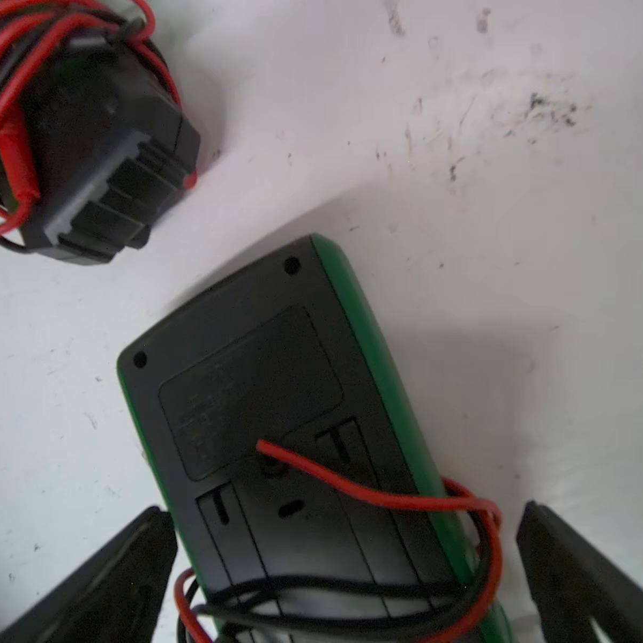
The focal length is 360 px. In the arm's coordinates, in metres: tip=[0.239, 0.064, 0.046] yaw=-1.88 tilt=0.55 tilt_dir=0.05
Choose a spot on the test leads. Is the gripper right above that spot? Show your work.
Test leads: at (440, 504)
Spot straight below the gripper: (351, 509)
Offset right in the picture: about 0.025 m
Offset up in the picture: about 0.003 m
Picture right, in the arm's axes = (cos(yaw), sin(yaw)) = (cos(-1.88), sin(-1.88)) = (-0.304, -0.953)
Picture up, in the arm's axes = (-sin(yaw), cos(yaw)) = (0.953, -0.304)
Move = offset right * picture right + offset up * picture up = 0.025 * (-0.304, -0.953) + 0.003 * (0.953, -0.304) = (-0.005, -0.025) m
Goal = tip + move = (0.239, 0.064) + (-0.005, -0.025) = (0.234, 0.039) m
Length of the move = sqrt((-0.005)^2 + (-0.025)^2) = 0.025 m
Lined up (within 0.02 m)? 0.025 >= 0.02, so no
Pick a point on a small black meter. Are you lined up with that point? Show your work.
Small black meter: at (94, 155)
Spot straight below the gripper: (351, 509)
Offset right in the picture: about -0.078 m
Offset up in the picture: about 0.098 m
Picture right, in the arm's axes = (cos(yaw), sin(yaw)) = (cos(-1.88), sin(-1.88)) = (-0.304, -0.953)
Picture up, in the arm's axes = (-sin(yaw), cos(yaw)) = (0.953, -0.304)
Move = offset right * picture right + offset up * picture up = -0.078 * (-0.304, -0.953) + 0.098 * (0.953, -0.304) = (0.117, 0.045) m
Goal = tip + move = (0.239, 0.064) + (0.117, 0.045) = (0.356, 0.109) m
Length of the move = sqrt(0.117^2 + 0.045^2) = 0.125 m
Lined up (within 0.02 m)? 0.125 >= 0.02, so no
